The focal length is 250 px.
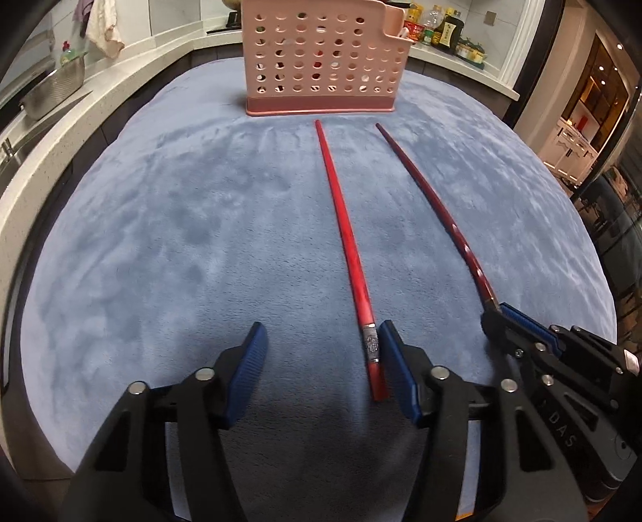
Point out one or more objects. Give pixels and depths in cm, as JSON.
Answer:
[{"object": "blue-covered bench", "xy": [161, 241], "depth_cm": 13.7}, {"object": "pink basket", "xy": [321, 60], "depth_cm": 19.0}]

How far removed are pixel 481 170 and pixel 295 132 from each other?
200mm

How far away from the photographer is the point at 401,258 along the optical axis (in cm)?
14.8

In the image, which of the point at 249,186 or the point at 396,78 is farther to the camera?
the point at 396,78

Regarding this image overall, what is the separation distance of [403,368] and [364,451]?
0.055 meters

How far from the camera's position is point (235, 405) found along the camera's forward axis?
68 millimetres

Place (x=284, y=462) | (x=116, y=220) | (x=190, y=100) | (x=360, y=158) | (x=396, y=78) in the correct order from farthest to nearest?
(x=190, y=100) → (x=396, y=78) → (x=360, y=158) → (x=116, y=220) → (x=284, y=462)

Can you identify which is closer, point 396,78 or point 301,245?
point 301,245

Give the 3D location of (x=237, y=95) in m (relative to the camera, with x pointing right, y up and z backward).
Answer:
(-0.112, 0.220, -0.262)

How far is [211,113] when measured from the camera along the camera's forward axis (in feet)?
0.760

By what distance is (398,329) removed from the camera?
12.5 centimetres

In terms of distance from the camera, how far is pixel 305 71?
7.79 inches

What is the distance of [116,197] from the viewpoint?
0.148 metres

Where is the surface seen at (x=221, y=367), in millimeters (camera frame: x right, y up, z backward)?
(-37, -39, -79)

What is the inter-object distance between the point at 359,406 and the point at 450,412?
0.196ft

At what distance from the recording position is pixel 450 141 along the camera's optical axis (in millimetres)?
233

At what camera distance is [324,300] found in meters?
0.131

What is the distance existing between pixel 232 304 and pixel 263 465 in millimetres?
86
